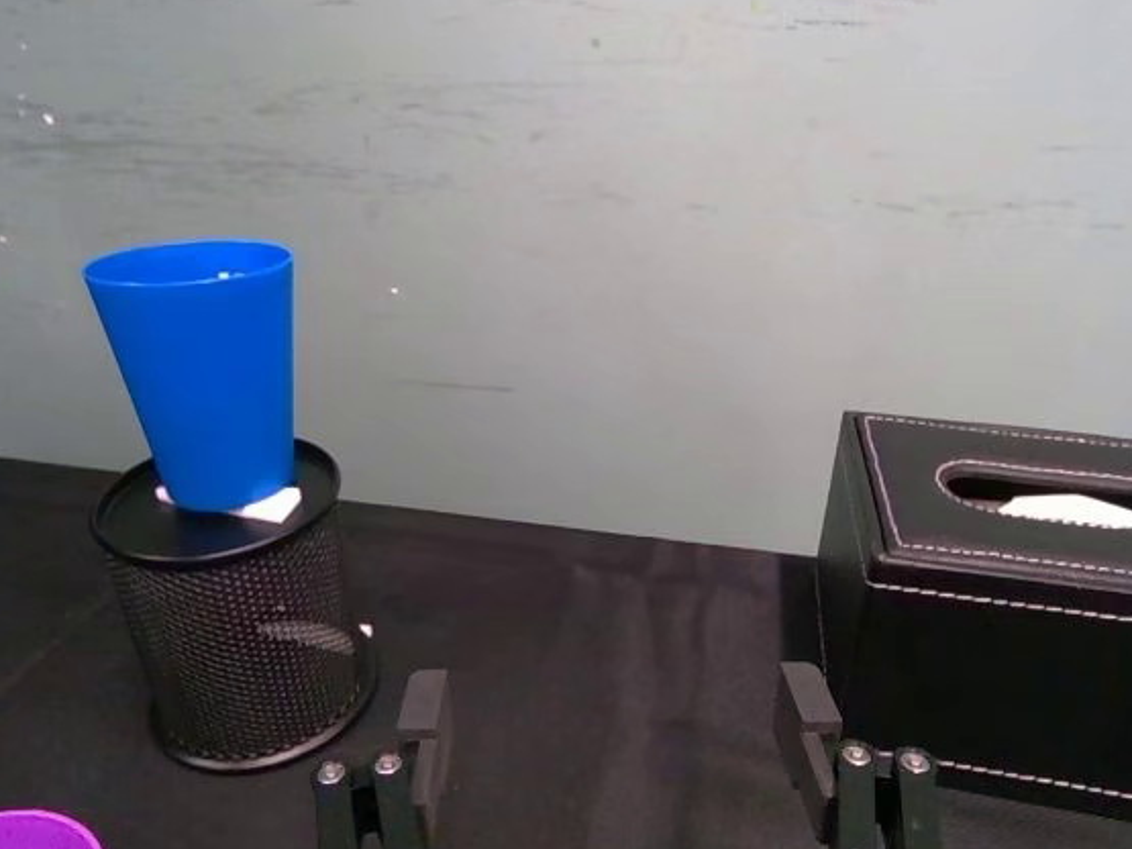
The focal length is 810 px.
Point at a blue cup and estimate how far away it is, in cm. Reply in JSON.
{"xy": [194, 313], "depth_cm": 23.5}
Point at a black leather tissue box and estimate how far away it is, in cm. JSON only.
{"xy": [1033, 650], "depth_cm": 26.1}
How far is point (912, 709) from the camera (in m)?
0.282
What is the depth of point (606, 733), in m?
0.312
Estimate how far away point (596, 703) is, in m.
0.327
